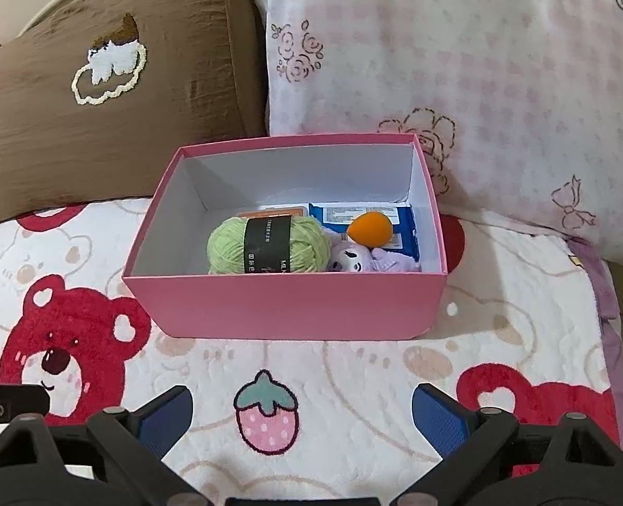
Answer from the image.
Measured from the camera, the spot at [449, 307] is 38.6 centimeters away.
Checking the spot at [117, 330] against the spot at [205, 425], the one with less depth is the spot at [205, 425].
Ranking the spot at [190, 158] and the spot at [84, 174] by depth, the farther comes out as the spot at [84, 174].
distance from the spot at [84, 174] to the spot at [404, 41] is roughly 48.2 centimeters
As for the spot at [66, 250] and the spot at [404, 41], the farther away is the spot at [66, 250].
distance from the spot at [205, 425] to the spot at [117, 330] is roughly 16.5 centimeters
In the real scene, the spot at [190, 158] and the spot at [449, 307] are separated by 34.4 centimeters, point to point.
